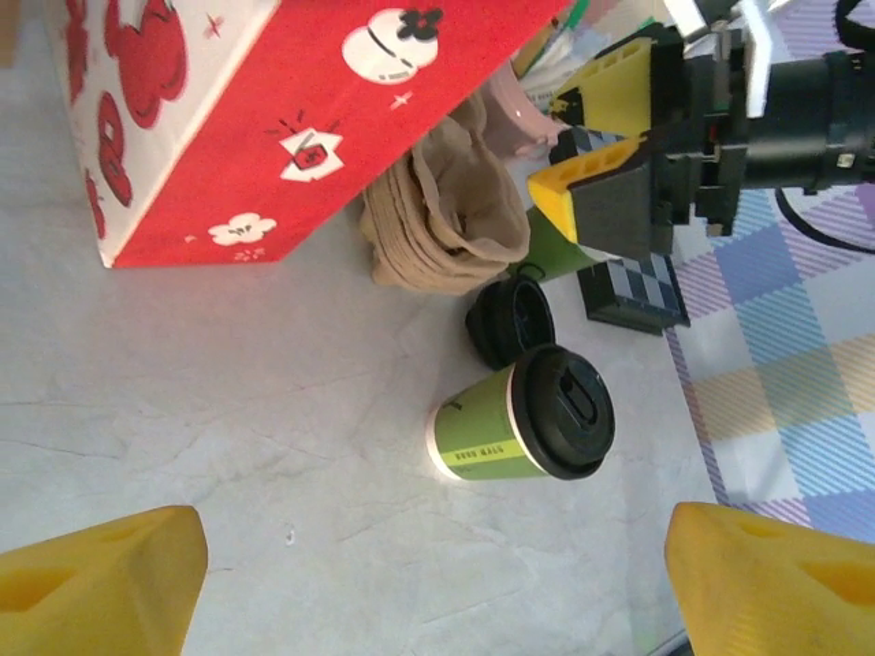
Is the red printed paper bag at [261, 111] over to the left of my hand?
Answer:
Yes.
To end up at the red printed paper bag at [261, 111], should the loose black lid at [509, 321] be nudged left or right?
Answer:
Left.
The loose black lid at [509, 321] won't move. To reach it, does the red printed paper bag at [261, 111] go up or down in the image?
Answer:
Down.
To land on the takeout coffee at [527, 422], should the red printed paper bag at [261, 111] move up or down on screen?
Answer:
Down.
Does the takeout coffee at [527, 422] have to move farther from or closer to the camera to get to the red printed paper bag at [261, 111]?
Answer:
Closer.
